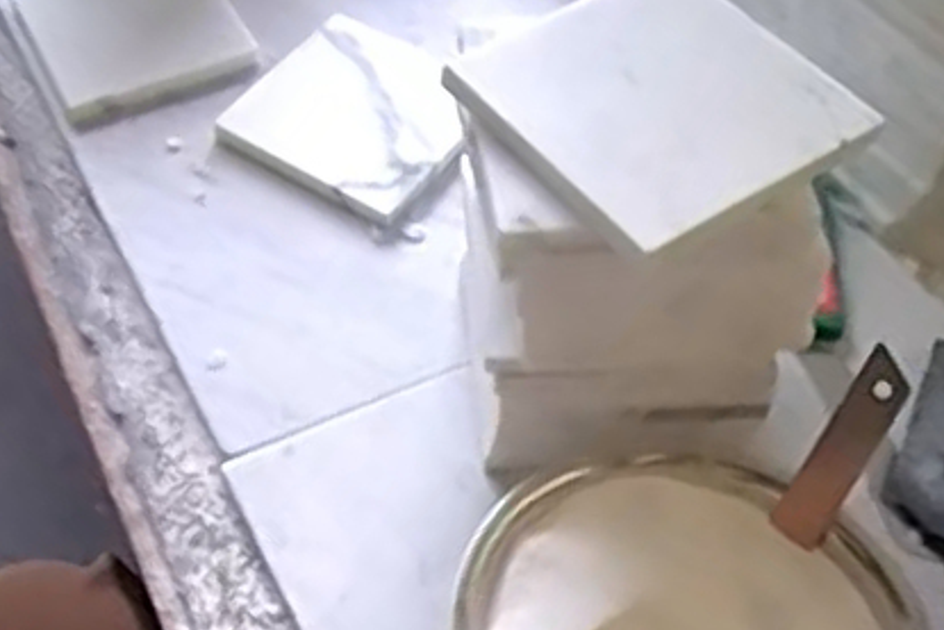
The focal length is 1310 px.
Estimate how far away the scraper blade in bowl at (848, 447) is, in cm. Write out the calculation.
Edges: (896, 362), (788, 540)
True size ~ 7.1 cm
Apparent size = sqrt((896 - 788)**2 + (540 - 362)**2) = 208 px
Distance = focal length * true size / apparent size = 1310 * 7.1 / 208 = 44.7 cm
